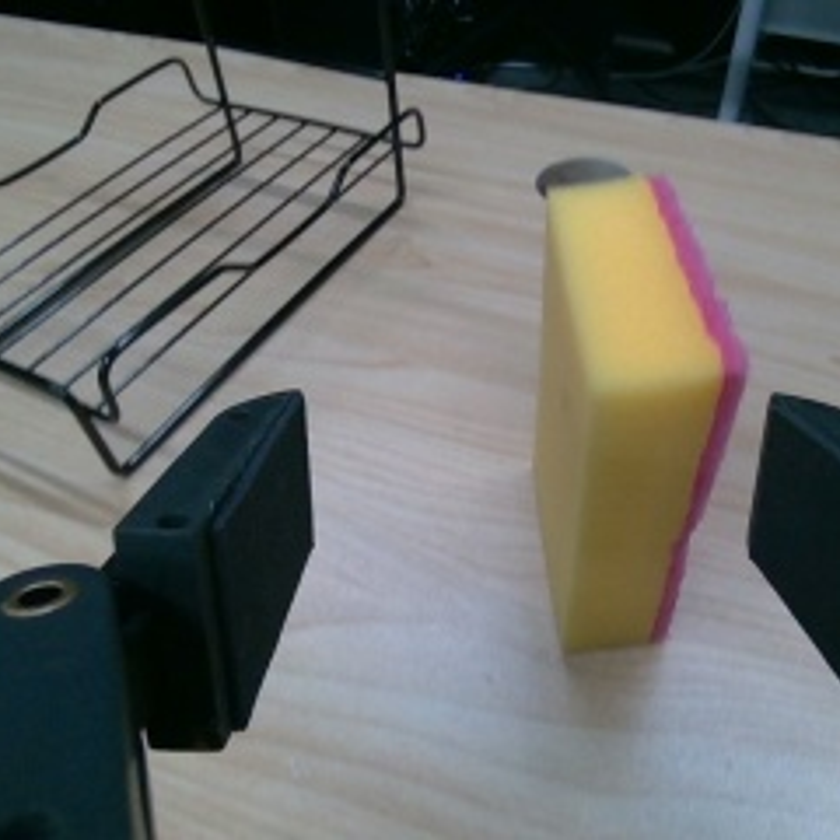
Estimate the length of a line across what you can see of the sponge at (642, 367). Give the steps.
True span: about 12.2 cm
Opposite edges: (628, 641), (652, 180)
Apparent span = sqrt((652 - 628)^2 + (641 - 180)^2) = 462 px
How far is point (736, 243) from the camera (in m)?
0.346
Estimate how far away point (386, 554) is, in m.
0.243
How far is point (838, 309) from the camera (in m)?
0.312
